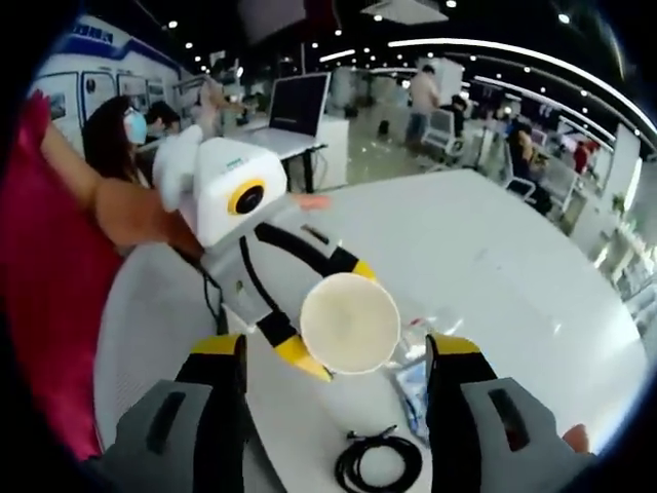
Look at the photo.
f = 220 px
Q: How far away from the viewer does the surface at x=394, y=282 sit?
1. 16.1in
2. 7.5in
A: 1.
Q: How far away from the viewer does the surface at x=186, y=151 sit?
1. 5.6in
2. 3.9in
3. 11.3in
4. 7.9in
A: 2.
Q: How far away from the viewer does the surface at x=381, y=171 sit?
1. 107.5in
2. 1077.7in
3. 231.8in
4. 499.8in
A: 1.
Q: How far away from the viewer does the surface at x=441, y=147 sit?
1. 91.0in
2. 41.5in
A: 1.
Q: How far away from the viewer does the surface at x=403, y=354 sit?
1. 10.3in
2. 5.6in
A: 1.
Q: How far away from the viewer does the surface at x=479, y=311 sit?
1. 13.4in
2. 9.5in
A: 1.
